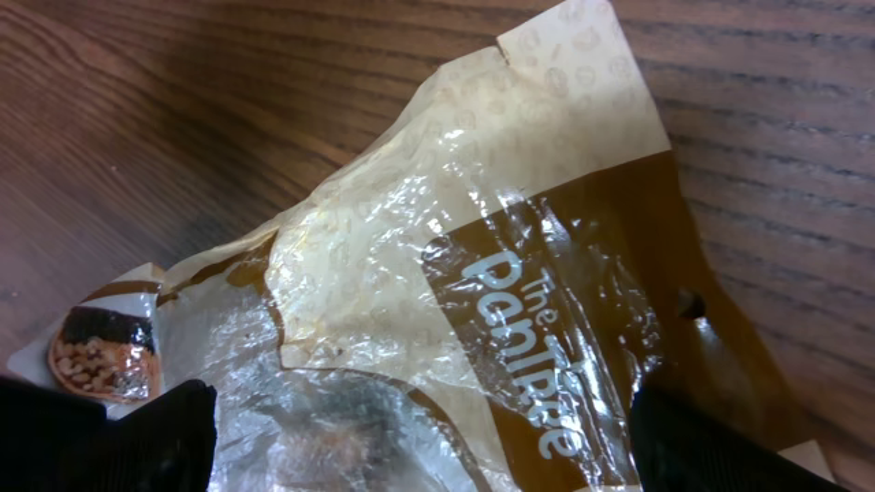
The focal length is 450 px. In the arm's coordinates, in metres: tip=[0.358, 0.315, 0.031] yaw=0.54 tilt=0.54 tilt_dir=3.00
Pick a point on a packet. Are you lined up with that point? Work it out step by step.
Packet: at (429, 330)
Spot straight below the gripper: (473, 367)
Offset right in the image: about -0.012 m
Offset up in the image: about 0.009 m
Image right, in the arm's axes = (cos(yaw), sin(yaw)) = (cos(0.54), sin(0.54)) = (0.858, 0.514)
Image up, in the arm's axes = (-sin(yaw), cos(yaw)) = (-0.514, 0.858)
Move = offset right * image right + offset up * image up = -0.012 * (0.858, 0.514) + 0.009 * (-0.514, 0.858) = (-0.015, 0.002) m
Target = tip + move = (0.358, 0.315) + (-0.015, 0.002) = (0.343, 0.317) m
Distance to move = sqrt((-0.015)^2 + 0.002^2) = 0.015 m
Lined up (within 0.02 m)? 0.015 < 0.02, so yes
